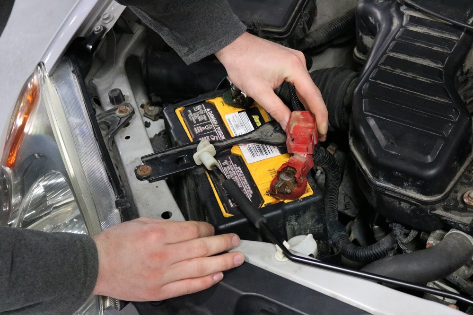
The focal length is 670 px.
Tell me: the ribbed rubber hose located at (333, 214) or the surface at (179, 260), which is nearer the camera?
the surface at (179, 260)
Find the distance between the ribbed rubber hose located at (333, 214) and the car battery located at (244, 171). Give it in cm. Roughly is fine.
14 centimeters
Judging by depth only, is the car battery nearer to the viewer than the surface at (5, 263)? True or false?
false
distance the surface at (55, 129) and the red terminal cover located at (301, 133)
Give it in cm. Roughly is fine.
33 centimeters
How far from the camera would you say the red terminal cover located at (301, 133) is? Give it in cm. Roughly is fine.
85 centimeters
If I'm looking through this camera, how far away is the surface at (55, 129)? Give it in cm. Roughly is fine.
89 centimeters
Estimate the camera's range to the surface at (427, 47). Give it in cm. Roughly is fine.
86 centimeters
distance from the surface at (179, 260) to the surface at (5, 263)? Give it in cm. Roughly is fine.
19 centimeters
